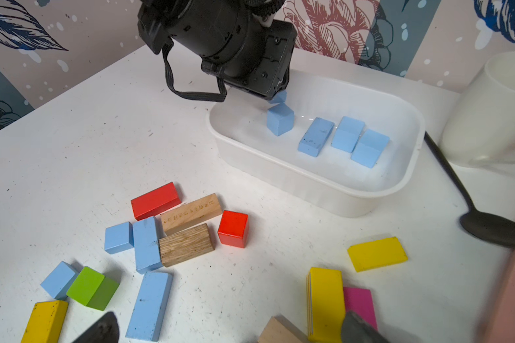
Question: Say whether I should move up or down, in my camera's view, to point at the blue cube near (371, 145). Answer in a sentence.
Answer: In the wrist camera frame, the gripper points at the blue cube near (371, 145) by going up.

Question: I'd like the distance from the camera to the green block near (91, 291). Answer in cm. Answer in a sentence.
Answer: As far as I can tell, the green block near (91, 291) is 22.7 cm from the camera.

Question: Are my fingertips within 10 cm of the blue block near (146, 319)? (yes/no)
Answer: No.

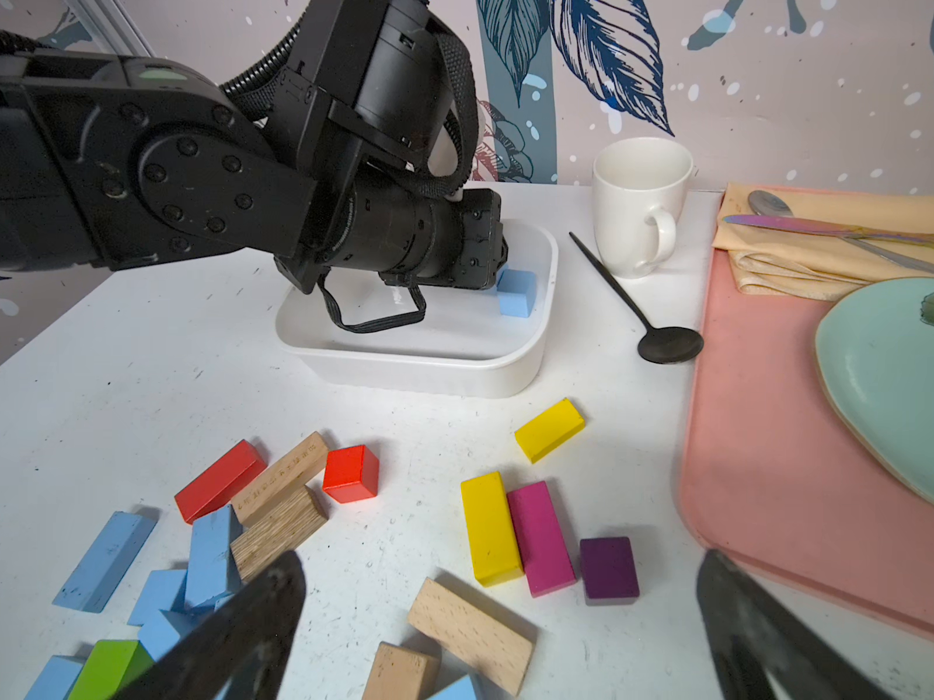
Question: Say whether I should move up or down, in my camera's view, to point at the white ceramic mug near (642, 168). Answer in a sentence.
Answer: In the wrist camera frame, the gripper points at the white ceramic mug near (642, 168) by going up.

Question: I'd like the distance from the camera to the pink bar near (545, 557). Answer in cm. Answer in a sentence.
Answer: As far as I can tell, the pink bar near (545, 557) is 24.5 cm from the camera.

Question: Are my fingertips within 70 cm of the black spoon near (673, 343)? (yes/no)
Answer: Yes.

